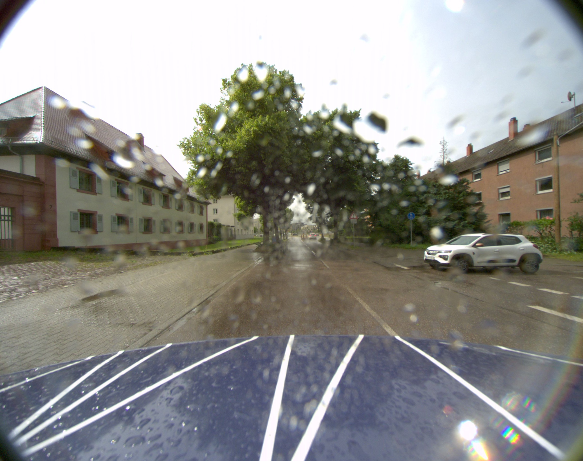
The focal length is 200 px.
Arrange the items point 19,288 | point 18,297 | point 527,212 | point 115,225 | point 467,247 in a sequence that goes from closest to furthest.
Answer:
point 18,297, point 19,288, point 467,247, point 115,225, point 527,212

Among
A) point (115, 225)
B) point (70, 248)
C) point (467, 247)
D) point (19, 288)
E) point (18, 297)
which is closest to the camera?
point (18, 297)

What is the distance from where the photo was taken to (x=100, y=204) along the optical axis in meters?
16.1

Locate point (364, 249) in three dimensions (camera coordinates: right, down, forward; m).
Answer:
(6.24, 1.49, 17.78)

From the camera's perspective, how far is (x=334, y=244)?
26125 mm

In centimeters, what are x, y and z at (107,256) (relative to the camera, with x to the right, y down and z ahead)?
(-1125, 145, 1242)

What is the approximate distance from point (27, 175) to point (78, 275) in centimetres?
1128

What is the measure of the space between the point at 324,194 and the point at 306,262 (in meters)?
21.6

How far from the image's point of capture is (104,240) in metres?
16.4

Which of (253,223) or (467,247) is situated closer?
(467,247)

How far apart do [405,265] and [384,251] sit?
20.9 ft

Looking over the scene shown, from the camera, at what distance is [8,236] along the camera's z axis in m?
11.6

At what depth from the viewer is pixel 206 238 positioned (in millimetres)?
35029

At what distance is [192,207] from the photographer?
30849 millimetres

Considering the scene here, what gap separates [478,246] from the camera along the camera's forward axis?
758cm

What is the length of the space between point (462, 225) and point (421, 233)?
3.56 m

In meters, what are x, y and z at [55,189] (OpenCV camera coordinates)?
(-15.16, -2.79, 13.11)

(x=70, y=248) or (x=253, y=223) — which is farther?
(x=253, y=223)

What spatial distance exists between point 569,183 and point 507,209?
16.8ft

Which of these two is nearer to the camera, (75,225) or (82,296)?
(82,296)

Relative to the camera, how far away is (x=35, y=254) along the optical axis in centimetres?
1185

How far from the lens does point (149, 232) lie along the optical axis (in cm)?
2167

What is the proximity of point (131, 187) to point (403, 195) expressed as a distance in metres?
27.0
